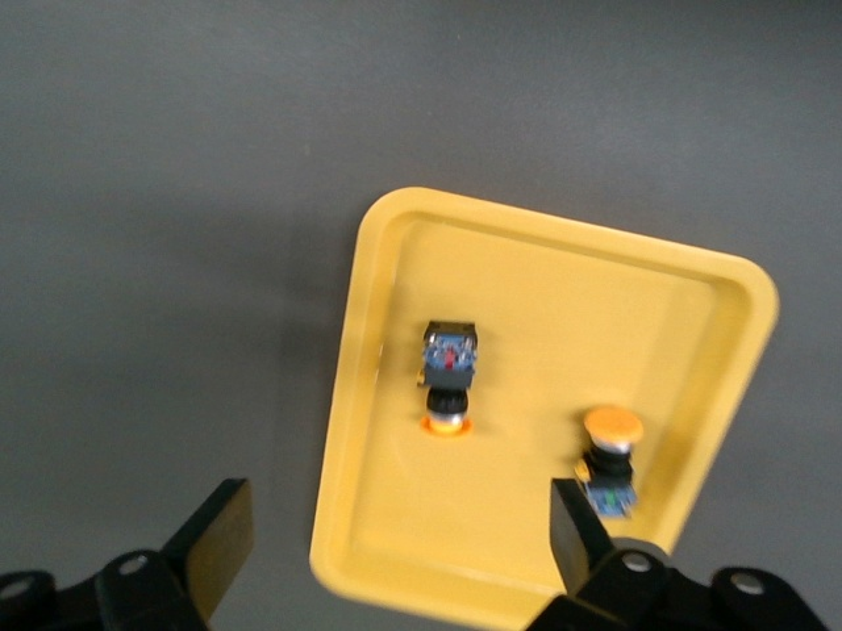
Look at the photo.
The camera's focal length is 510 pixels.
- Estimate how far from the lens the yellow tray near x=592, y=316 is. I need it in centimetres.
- 35.1 cm, roughly.
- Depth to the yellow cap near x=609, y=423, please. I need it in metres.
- 0.350 m.
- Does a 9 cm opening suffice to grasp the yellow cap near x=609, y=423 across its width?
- yes
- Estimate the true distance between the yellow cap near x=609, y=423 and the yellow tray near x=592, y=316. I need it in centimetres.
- It's about 7.5 cm.
